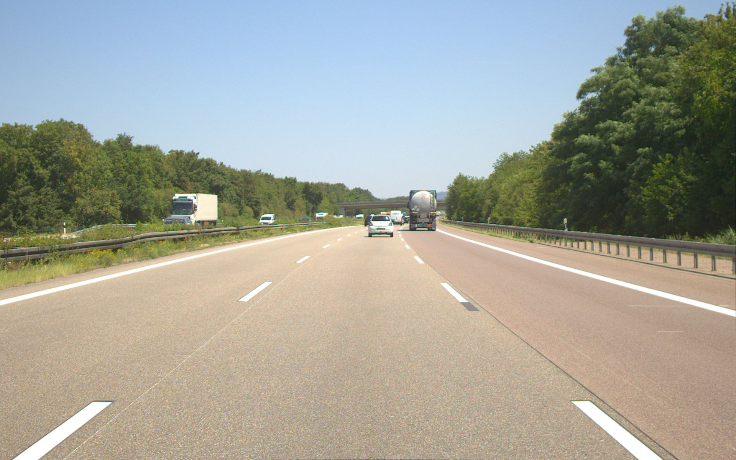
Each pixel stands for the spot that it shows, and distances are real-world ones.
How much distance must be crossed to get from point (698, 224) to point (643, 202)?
1233 centimetres

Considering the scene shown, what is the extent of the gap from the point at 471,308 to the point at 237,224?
57.6 metres

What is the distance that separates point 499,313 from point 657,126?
55.1 meters

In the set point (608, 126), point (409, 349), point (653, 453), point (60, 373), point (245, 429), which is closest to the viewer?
point (653, 453)

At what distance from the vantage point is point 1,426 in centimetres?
928

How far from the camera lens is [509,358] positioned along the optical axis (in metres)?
14.0

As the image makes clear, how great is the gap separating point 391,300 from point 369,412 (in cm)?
1304

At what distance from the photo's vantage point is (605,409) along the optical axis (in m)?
10.3

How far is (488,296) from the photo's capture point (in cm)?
2461

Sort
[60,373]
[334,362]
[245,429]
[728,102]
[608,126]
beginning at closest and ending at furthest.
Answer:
[245,429]
[60,373]
[334,362]
[728,102]
[608,126]

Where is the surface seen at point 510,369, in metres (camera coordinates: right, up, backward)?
(1.43, -1.41, -12.97)

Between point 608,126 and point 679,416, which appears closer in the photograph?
point 679,416

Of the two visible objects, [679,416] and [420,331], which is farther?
[420,331]

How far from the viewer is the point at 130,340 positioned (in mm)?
15642

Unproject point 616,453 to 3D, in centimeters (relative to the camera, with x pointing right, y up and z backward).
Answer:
(164, -149, -862)

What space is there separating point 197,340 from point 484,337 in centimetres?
354

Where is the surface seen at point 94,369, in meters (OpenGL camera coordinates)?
(-2.60, -1.38, -12.62)

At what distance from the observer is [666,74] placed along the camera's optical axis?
3061 inches

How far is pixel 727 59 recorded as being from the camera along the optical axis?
66098 millimetres

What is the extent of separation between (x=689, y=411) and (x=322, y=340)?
6260mm

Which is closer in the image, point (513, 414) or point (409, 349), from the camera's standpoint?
point (513, 414)

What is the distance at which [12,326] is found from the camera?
17.5 metres

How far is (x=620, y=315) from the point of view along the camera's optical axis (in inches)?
790
